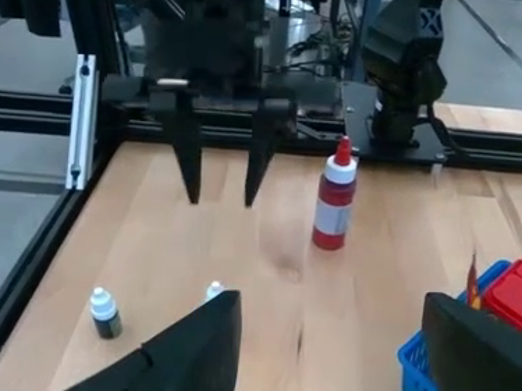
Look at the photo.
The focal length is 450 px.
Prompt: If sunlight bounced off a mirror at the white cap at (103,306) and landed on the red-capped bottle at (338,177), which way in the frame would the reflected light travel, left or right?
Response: right

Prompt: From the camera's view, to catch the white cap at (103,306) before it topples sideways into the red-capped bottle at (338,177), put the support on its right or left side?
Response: right

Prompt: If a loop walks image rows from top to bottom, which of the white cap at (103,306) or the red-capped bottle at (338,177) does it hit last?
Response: the white cap

